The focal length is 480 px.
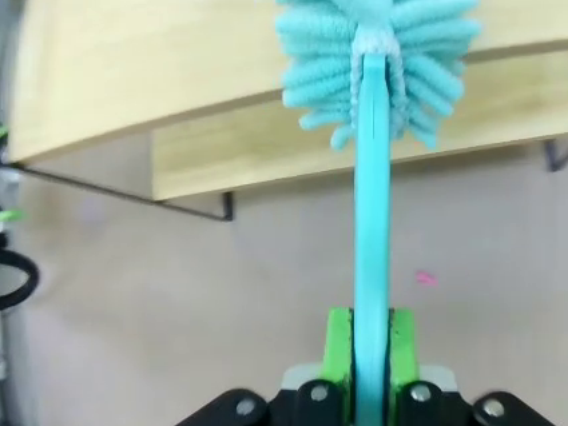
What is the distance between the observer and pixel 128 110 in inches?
10.10

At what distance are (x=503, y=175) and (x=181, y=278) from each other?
41.8cm

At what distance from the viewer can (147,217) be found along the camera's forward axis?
64.8 cm

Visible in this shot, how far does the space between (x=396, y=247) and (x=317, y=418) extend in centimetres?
45.3

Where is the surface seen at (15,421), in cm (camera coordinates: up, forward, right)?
(-95.5, 184.6, -125.7)

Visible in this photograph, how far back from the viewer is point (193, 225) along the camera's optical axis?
0.624 m

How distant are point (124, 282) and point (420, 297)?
0.397 meters

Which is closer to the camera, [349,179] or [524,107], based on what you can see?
[524,107]

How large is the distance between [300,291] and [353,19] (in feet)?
1.480

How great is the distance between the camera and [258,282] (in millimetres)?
585

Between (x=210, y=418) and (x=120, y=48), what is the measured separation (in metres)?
0.233

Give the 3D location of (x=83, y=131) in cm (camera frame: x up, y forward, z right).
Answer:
(4.7, 26.7, -11.9)

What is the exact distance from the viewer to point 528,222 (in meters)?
0.487

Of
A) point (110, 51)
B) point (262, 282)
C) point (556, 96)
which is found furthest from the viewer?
point (262, 282)

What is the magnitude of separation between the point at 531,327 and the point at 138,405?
20.57 inches

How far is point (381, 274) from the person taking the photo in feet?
0.422

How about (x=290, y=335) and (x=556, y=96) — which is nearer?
(x=556, y=96)

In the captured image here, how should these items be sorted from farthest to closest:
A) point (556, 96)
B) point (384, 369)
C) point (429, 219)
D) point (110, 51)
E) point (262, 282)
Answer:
point (262, 282) > point (429, 219) > point (556, 96) > point (110, 51) > point (384, 369)

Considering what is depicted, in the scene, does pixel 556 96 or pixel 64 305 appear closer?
pixel 556 96

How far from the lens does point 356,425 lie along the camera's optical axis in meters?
0.121

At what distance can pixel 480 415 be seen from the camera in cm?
9.2

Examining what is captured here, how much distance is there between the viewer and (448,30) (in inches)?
5.76

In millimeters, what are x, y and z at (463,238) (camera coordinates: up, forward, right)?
(-29, 510, 198)
